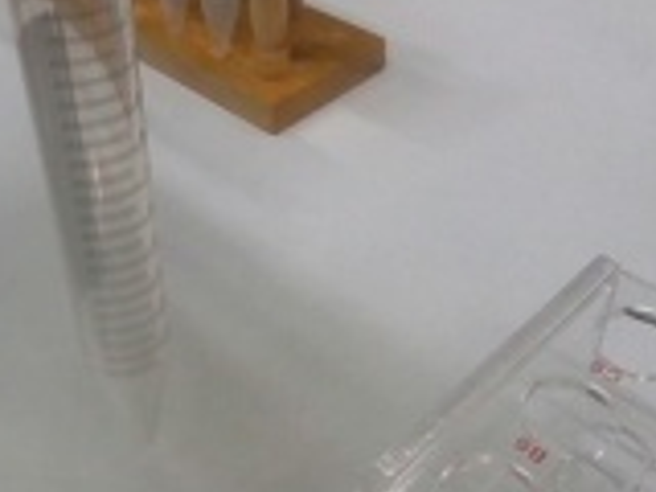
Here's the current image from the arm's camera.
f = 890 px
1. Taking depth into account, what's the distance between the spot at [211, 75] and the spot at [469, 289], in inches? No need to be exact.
Somewhere around 6in.
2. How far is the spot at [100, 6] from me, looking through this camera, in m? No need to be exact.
The spot at [100, 6] sits about 0.11m away.
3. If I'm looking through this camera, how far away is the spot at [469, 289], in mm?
The spot at [469, 289] sits about 291mm away.
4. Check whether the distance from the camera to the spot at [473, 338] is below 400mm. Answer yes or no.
Yes
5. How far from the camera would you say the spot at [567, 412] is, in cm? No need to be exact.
Somewhere near 17cm.
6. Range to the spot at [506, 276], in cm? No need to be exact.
I'd estimate 29cm.
